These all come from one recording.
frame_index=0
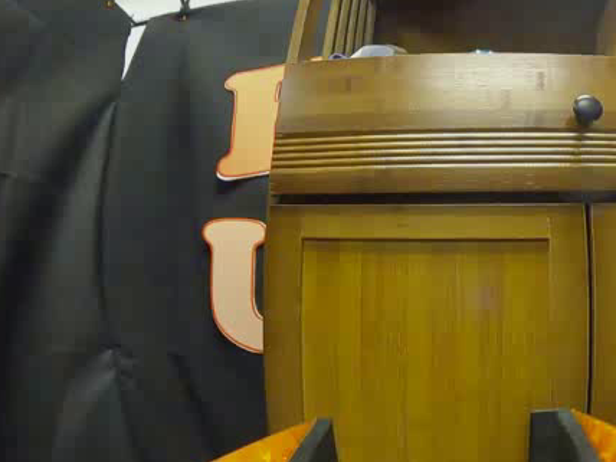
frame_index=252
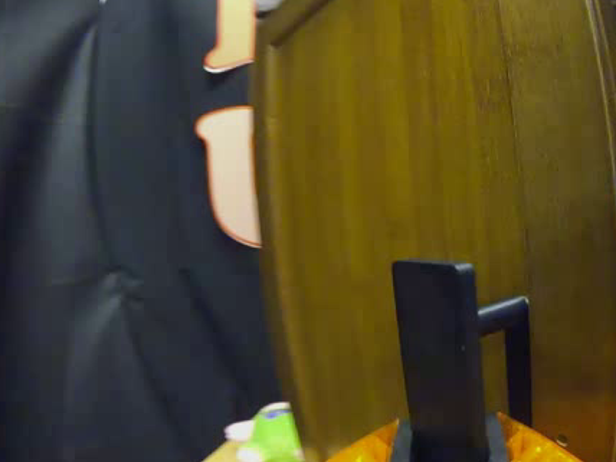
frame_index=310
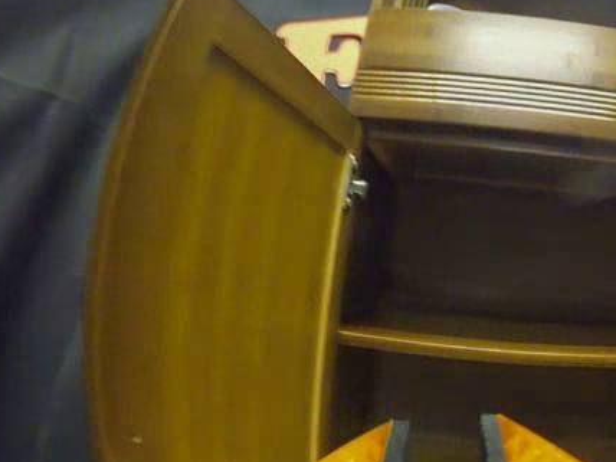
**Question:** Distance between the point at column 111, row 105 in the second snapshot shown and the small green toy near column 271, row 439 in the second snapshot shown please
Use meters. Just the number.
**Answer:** 0.829

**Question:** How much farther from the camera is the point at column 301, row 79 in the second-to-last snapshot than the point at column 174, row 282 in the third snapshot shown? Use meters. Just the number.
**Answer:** 0.077

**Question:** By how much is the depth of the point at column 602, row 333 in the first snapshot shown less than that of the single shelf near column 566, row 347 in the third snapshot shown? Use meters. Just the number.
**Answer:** 0.075

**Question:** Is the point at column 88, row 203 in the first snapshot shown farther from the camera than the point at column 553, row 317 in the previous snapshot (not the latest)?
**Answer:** yes

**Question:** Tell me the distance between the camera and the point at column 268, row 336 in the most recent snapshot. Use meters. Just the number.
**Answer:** 0.313

